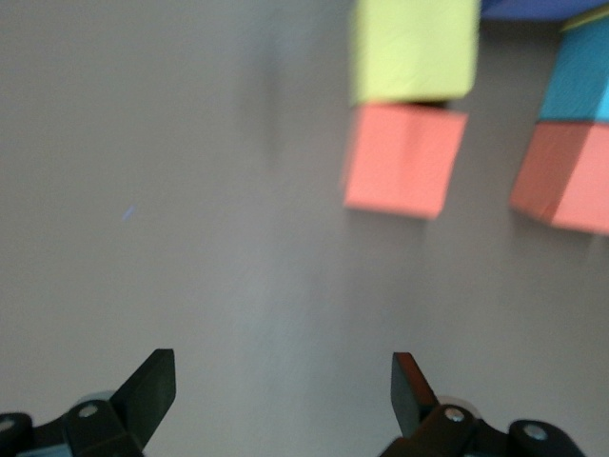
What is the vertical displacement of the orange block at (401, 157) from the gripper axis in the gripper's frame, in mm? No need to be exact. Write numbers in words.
Up by one hundred one millimetres.
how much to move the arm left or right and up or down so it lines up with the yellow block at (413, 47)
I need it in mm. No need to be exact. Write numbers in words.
Right by seventy millimetres; up by one hundred sixty-two millimetres.
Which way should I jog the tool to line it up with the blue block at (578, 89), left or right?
Right.
